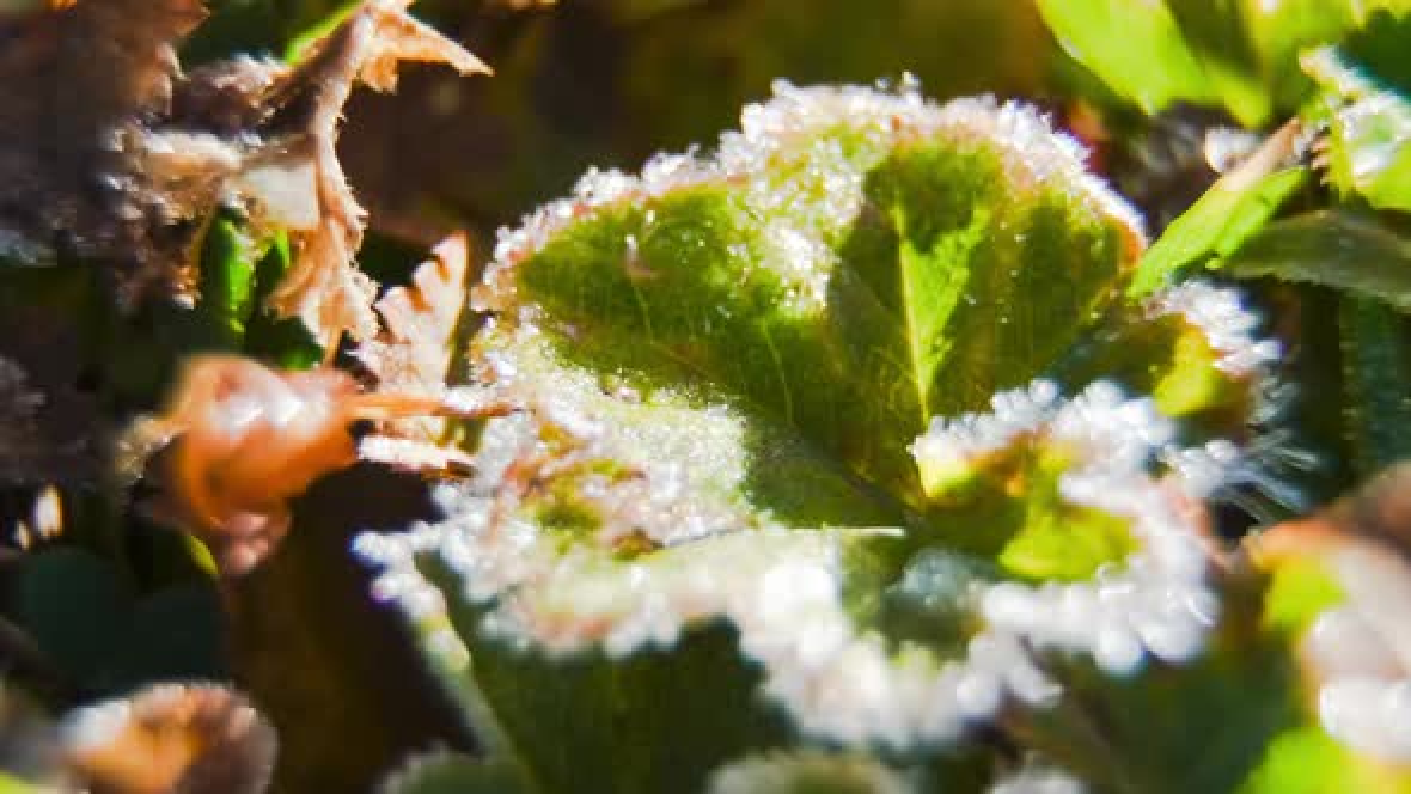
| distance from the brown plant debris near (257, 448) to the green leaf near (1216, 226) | 4 centimetres. |
